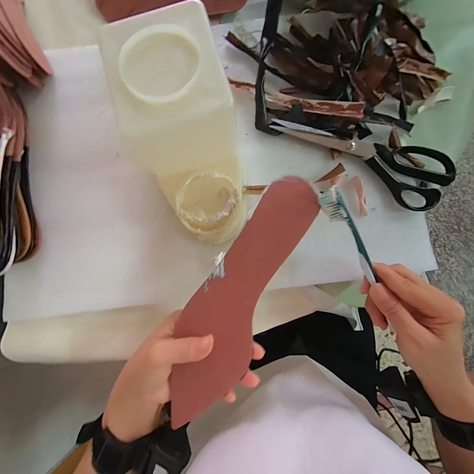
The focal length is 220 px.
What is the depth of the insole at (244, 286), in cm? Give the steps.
Edge pixels: (288, 176), (174, 428)
Actual span across the line of sight ~ 25.8 cm
Span in pixels = sqrt((288 - 174)**2 + (428 - 176)**2) = 277 px
Distance = focal length * actual span / span in pixels = 220 * 25.8 / 277 = 20.5 cm
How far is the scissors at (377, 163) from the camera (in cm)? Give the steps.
Edge pixels: (272, 128), (454, 165)
Actual span across the line of sight ~ 22.8 cm
Span in pixels = sqrt((454 - 272)**2 + (165 - 128)**2) = 186 px
Distance = focal length * actual span / span in pixels = 220 * 22.8 / 186 = 27.0 cm
